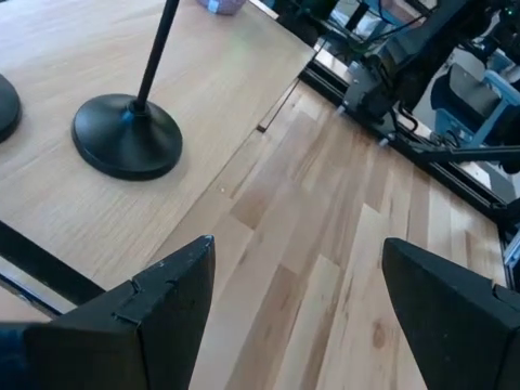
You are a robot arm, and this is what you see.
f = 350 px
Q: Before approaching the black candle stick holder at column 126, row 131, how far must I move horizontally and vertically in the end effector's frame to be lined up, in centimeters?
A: You'd move 9.8cm to the left and 2.1cm up.
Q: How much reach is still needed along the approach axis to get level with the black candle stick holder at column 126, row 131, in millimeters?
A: 119mm forward.
